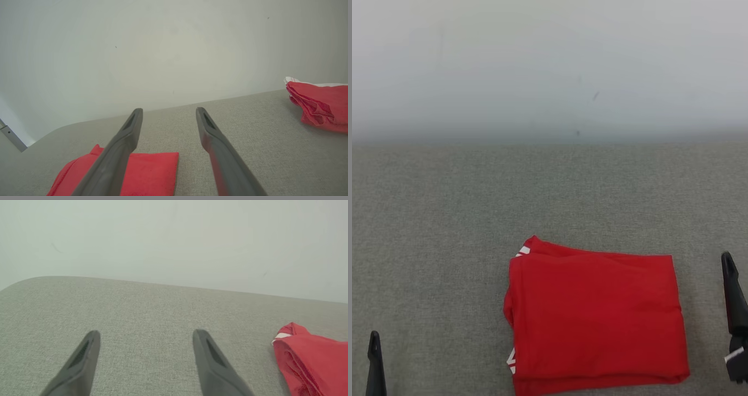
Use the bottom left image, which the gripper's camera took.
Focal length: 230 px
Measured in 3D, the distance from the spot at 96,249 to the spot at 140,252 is 12.0cm.
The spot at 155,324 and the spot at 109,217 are 38.2cm apart.
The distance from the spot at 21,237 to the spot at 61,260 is 12.1cm.
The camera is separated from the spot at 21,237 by 59.5cm.
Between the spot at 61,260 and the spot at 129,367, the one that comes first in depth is the spot at 129,367.
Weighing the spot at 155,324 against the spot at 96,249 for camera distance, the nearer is the spot at 155,324.
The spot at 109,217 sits 59.1cm from the camera.
